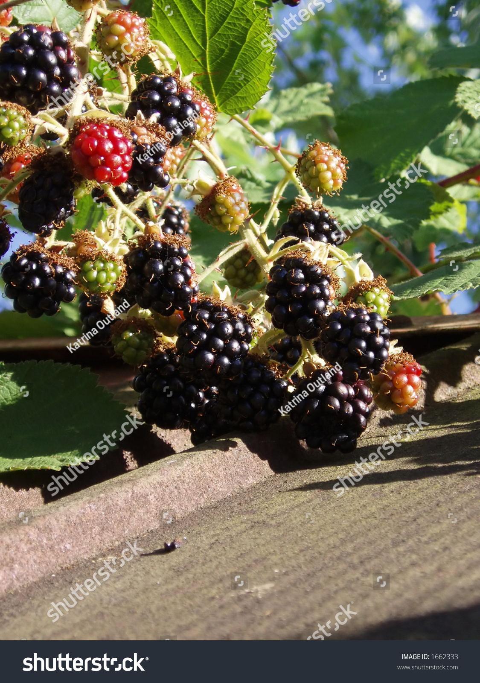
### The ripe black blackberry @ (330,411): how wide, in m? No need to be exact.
0.02 m.

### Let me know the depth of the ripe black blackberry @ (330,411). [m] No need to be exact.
0.26 m.

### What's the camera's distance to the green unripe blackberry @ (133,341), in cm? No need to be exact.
28 cm.

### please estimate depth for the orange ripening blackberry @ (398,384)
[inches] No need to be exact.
11 in.

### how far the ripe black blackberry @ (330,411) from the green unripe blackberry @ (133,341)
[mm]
58 mm.

